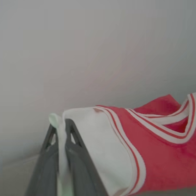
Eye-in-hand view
1. In terms of distance to the camera, which is greater: pixel (37, 50) or pixel (154, 54)?
A: pixel (37, 50)
B: pixel (154, 54)
B
2. is pixel (73, 22) further away than 10 cm from cam
A: No
B: Yes
B
3. How far does pixel (140, 54) lie from the point of view of this shot?
A: 27.6 cm
B: 39.6 cm
B
4. farther from camera: pixel (52, 61) or pixel (119, 44)?
A: pixel (52, 61)
B: pixel (119, 44)
B
5. Between pixel (119, 44) and pixel (154, 54), how far is it?
A: 10.6 cm
B: 20.2 cm
C: 5.6 cm
D: 38.2 cm
A
6. Please verify whether the lens is less than 17 cm from pixel (130, 44).
A: Yes
B: No
B
